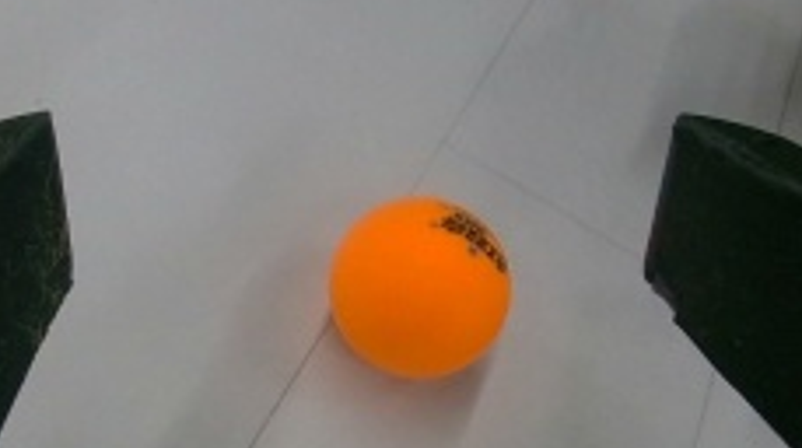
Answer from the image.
Prompt: Can I get the width of the orange ping-pong ball?
Response: about 37 mm

Prompt: Find the depth of the orange ping-pong ball.
Response: about 152 mm

